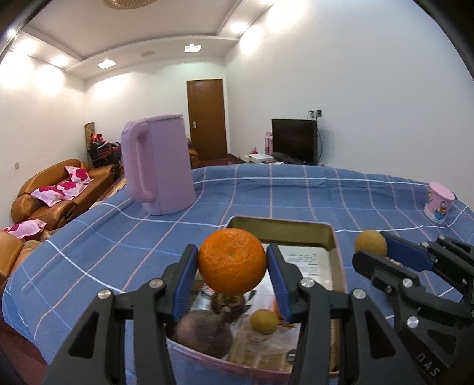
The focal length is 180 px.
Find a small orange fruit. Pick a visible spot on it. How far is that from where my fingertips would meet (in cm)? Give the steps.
Where the fingertips would meet: at (231, 249), depth ≈ 13.1 cm
Small orange fruit: at (233, 258), depth ≈ 10.3 cm
Ahead = object depth - fingertip depth = 10.3 - 13.1 = -2.8 cm
Right of the fingertips ≈ 0.1 cm
Down from the fingertips ≈ -0.2 cm
Straight-line distance = √(ahead² + right² + down²) = √((-2.8)² + 0.1² + (-0.2)²) = 2.8 cm
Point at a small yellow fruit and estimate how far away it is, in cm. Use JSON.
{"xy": [264, 321], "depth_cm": 13.6}
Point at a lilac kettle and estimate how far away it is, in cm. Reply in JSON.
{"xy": [155, 154], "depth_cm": 33.2}
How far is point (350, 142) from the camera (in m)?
1.192
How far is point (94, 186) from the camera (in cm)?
201.0
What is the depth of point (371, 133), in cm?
96.8
